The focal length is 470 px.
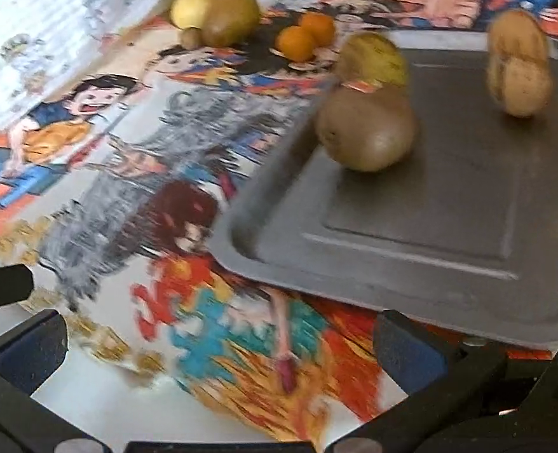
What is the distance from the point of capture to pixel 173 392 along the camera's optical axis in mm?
205

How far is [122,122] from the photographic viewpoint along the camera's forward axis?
1.278 ft

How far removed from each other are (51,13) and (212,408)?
40.7 centimetres

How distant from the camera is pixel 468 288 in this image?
21.0 cm

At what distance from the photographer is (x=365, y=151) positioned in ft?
0.860

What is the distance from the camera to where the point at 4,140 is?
42.3 centimetres

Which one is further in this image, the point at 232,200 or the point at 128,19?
the point at 128,19

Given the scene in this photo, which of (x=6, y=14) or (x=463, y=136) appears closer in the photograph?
(x=463, y=136)

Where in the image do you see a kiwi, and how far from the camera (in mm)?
(229,18), 459 mm

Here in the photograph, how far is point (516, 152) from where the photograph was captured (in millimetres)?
270

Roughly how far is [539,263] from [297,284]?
120 mm

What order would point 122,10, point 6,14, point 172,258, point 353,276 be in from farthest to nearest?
point 122,10 > point 6,14 > point 172,258 > point 353,276

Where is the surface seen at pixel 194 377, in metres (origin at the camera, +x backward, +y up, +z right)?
(-0.210, -0.070, -0.037)

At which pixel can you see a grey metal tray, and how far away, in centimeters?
[436,246], 23.4 centimeters

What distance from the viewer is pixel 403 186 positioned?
0.892ft

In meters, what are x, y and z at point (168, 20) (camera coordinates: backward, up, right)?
(-0.545, 0.258, -0.135)

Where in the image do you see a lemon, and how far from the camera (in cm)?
(192, 8), 50.8 cm

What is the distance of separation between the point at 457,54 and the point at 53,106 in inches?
15.94

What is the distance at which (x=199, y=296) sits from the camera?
243mm

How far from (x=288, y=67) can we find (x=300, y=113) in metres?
0.109
